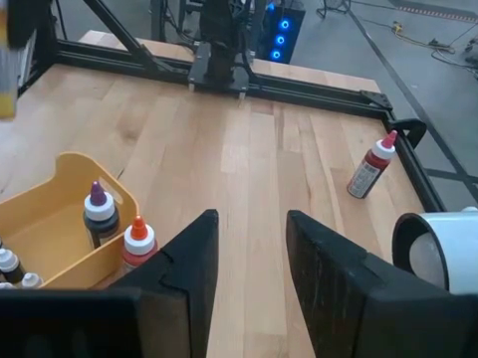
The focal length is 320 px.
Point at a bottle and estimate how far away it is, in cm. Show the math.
Location: (377, 157)
Opposite edges: (352, 195), (396, 132)
Size in the image = √((396 - 352)² + (195 - 132)²) = 77 px
True size ≈ 11.6 cm
Depth = focal length × true size / size in the image = 320 × 11.6 / 77 = 48.2 cm
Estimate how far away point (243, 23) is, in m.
0.595
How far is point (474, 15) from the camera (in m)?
3.841
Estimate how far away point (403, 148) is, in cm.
60.7
